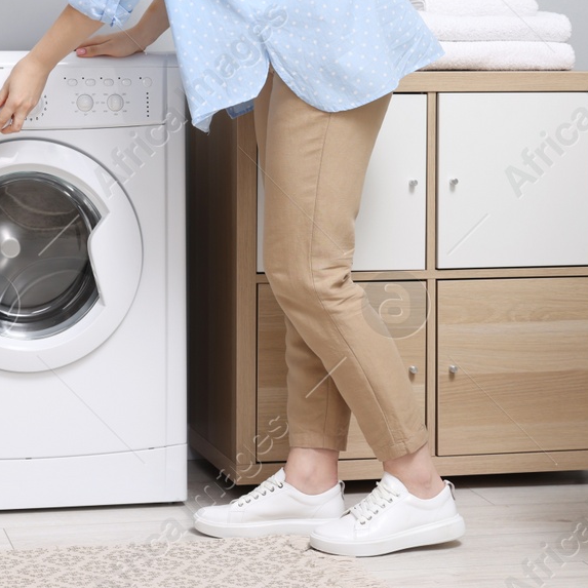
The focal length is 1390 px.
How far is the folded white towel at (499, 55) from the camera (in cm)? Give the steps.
Endpoints: (431, 63), (574, 62)
Real span ≈ 25.1 cm
Span in pixels = sqrt((574 - 431)^2 + (63 - 62)^2) = 143 px
Distance = focal length * real span / span in pixels = 1390 * 25.1 / 143 = 244.0 cm
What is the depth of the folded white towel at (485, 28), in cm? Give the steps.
Endpoints: (427, 25), (571, 26)
Real span ≈ 25.3 cm
Span in pixels = sqrt((571 - 427)^2 + (26 - 25)^2) = 144 px
Distance = focal length * real span / span in pixels = 1390 * 25.3 / 144 = 244.2 cm
